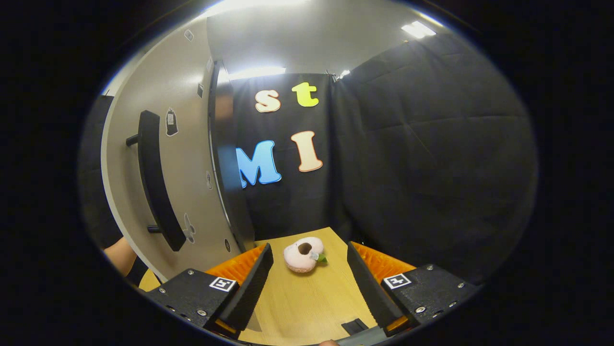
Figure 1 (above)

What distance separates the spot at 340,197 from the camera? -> 1014mm
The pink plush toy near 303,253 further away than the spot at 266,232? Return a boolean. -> False
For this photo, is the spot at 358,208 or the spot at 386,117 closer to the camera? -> The spot at 386,117
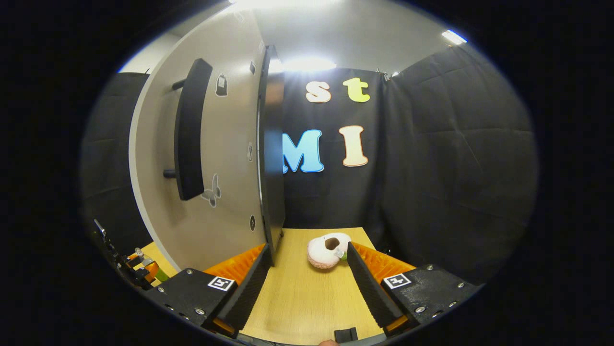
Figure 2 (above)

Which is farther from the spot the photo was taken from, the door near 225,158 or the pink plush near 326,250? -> The pink plush
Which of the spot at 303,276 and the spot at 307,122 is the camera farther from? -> The spot at 307,122
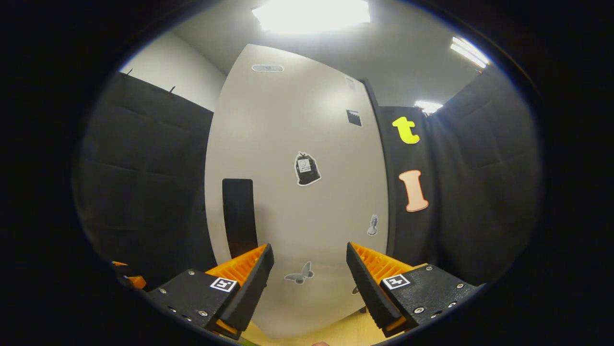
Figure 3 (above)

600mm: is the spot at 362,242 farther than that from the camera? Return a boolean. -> False
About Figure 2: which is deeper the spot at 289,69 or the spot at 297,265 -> The spot at 289,69
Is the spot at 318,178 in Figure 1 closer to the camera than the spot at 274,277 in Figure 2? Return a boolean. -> False
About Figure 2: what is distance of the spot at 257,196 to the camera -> 390mm
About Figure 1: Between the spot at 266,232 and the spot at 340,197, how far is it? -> 565mm
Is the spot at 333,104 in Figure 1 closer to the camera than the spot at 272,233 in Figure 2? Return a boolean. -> False
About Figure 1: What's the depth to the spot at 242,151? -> 893mm
